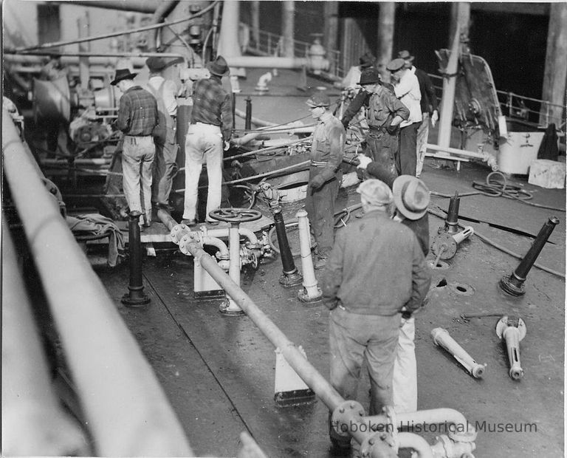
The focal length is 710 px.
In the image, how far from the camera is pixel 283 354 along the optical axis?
5.11 m

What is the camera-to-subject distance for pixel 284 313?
755cm

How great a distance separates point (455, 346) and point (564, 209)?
5.43 metres

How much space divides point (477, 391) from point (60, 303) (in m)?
4.16

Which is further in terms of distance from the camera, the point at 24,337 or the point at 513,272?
the point at 513,272

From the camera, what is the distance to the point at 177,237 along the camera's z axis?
26.2 feet

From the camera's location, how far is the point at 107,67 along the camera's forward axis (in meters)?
23.6

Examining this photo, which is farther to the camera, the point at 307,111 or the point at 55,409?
the point at 307,111

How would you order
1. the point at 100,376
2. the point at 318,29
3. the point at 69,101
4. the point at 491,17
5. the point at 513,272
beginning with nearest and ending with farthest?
the point at 100,376 < the point at 513,272 < the point at 69,101 < the point at 491,17 < the point at 318,29

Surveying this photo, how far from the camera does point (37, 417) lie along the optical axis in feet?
10.6

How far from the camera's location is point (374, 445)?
4023mm

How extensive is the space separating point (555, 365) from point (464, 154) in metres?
6.84

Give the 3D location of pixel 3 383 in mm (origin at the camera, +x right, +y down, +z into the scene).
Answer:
(-1348, 744, 3439)

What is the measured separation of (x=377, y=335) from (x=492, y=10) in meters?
20.3

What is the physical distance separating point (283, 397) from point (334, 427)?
131 cm

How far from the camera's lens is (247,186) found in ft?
36.6

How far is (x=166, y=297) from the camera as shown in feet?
26.6

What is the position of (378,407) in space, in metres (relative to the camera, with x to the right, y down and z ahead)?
(0.68, 1.27, 5.09)

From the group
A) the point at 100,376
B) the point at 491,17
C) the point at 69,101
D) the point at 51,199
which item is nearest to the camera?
the point at 100,376

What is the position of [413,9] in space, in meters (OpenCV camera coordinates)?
(4.72, -7.97, 26.03)

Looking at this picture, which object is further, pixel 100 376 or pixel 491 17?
pixel 491 17

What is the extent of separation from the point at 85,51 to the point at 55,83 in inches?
253

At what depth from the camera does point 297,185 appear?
11078mm
